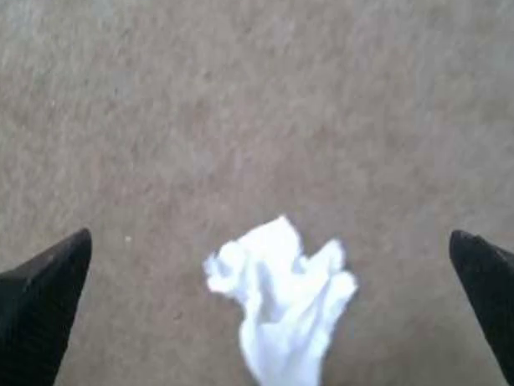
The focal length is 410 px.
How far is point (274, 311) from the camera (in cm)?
25.6
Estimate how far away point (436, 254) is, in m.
0.267
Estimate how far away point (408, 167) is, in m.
0.291
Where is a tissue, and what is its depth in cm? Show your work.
Position in the image: (283, 314)
Edges: (239, 343), (357, 285)
Size in pixels = sqrt((357 - 239)^2 + (343 - 285)^2) = 131 px
Physical size ≈ 8.0 cm
Distance = focal length * physical size / size in pixels = 410 * 8.0 / 131 = 25.0 cm
